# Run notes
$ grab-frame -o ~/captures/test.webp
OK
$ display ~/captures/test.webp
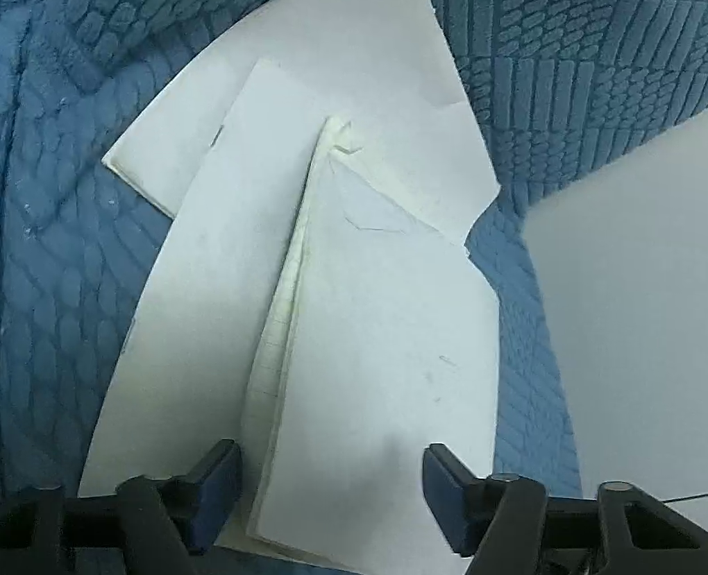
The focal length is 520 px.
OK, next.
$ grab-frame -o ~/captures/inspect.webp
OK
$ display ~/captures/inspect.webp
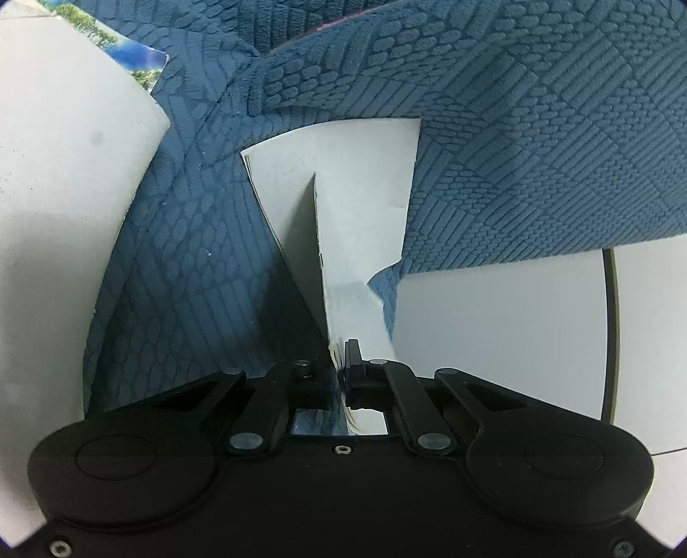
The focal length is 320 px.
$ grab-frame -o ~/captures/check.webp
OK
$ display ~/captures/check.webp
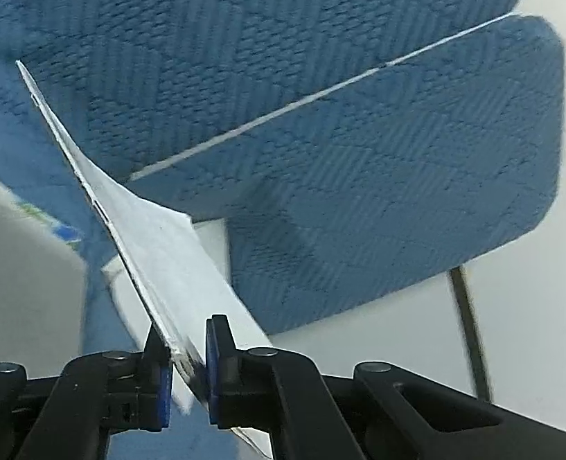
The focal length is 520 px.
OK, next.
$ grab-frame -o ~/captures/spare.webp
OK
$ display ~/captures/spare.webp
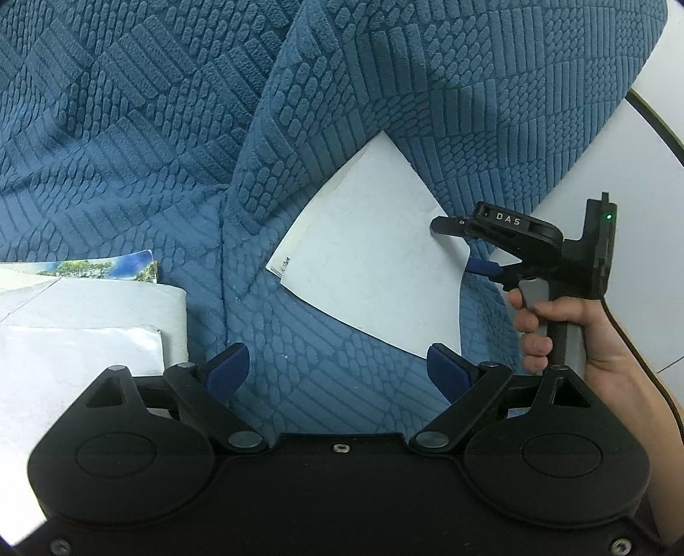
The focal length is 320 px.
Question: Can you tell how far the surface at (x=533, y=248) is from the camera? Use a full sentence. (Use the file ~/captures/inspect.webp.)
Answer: From where the picture was taken, the surface at (x=533, y=248) is about 36.8 cm away.

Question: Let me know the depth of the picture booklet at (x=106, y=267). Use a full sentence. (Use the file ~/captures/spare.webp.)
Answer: Measured from the camera, the picture booklet at (x=106, y=267) is 15.8 cm away.

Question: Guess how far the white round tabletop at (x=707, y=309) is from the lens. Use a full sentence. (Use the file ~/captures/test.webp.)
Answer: The picture puts the white round tabletop at (x=707, y=309) at a depth of 36.5 cm.

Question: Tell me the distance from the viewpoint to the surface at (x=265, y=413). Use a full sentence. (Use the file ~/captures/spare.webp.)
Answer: The range from the camera to the surface at (x=265, y=413) is 19.4 cm.

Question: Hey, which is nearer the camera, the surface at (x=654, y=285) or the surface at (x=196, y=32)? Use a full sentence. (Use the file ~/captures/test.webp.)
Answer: From the camera's viewpoint, the closer of the surface at (x=654, y=285) and the surface at (x=196, y=32) is the surface at (x=196, y=32).

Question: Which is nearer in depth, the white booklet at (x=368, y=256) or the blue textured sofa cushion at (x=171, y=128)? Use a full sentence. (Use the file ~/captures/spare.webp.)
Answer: In the depth comparison of the white booklet at (x=368, y=256) and the blue textured sofa cushion at (x=171, y=128), the closer one is the blue textured sofa cushion.

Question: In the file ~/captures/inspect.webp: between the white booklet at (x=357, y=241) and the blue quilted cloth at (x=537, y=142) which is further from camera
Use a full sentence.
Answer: Of the white booklet at (x=357, y=241) and the blue quilted cloth at (x=537, y=142), the one sitting further away is the white booklet.

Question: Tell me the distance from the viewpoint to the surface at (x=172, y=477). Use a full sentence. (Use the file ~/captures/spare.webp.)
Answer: Looking through the camera, the surface at (x=172, y=477) is about 4.4 cm away.

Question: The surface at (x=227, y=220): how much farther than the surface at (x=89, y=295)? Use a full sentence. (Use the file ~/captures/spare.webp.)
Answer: How much farther the surface at (x=227, y=220) is than the surface at (x=89, y=295) from the camera: 11.7 cm.

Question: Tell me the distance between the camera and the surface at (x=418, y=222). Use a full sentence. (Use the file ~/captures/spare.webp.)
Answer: Looking through the camera, the surface at (x=418, y=222) is about 33.8 cm away.

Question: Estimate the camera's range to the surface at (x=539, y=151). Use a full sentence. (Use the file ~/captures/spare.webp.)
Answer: The camera is separated from the surface at (x=539, y=151) by 28.7 cm.

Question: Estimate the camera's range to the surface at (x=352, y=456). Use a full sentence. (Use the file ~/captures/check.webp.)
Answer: From the lens, the surface at (x=352, y=456) is about 6.9 cm away.

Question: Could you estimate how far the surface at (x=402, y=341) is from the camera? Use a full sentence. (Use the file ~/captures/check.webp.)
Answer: The surface at (x=402, y=341) is at a depth of 79.7 cm.

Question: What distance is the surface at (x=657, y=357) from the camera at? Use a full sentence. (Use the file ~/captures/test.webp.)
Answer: The surface at (x=657, y=357) has a depth from the camera of 39.2 cm.

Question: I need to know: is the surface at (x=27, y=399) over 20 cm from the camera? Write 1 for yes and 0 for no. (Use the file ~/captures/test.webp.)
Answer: 0

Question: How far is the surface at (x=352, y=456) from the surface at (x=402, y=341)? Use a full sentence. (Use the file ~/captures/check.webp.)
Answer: The estimated distance from the surface at (x=402, y=341) to the surface at (x=352, y=456) is 76.4 cm.

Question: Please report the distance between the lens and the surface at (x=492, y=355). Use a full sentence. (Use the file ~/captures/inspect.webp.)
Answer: The camera sees the surface at (x=492, y=355) at a depth of 44.9 cm.

